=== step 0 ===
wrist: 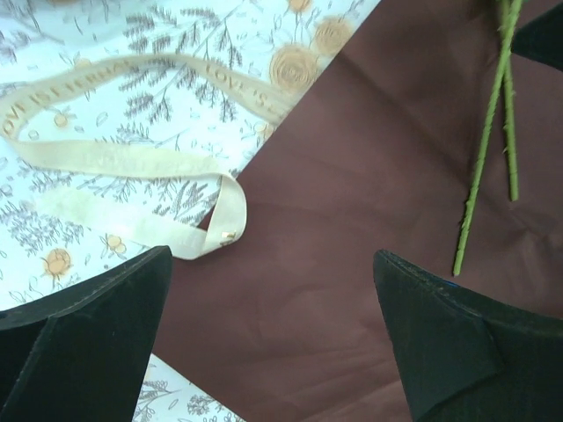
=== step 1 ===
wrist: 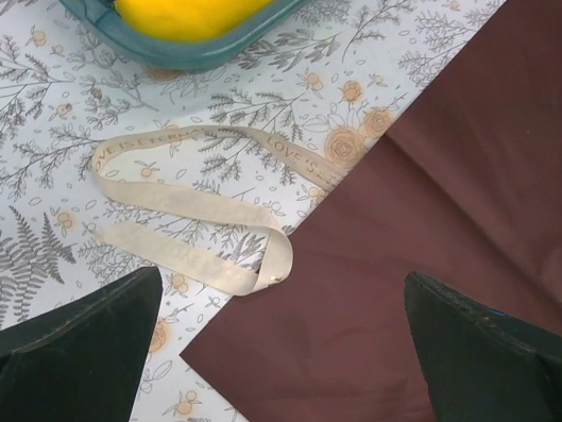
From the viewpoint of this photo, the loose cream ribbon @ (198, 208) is 36.3 cm away.
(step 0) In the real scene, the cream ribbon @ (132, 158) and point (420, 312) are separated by 22.9 cm, point to point.
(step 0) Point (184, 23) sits 25.7 cm from the camera.
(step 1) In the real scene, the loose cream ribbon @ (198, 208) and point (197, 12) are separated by 15.3 cm, point to point.
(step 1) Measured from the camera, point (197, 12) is 29.8 cm away.
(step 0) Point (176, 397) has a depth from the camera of 27.6 cm.
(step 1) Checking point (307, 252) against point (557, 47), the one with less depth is point (307, 252).
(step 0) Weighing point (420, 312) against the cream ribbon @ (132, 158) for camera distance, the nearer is point (420, 312).
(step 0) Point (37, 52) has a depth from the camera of 24.8 cm.
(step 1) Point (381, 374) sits 36.4 cm from the camera.
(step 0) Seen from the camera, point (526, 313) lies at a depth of 8.0 cm.
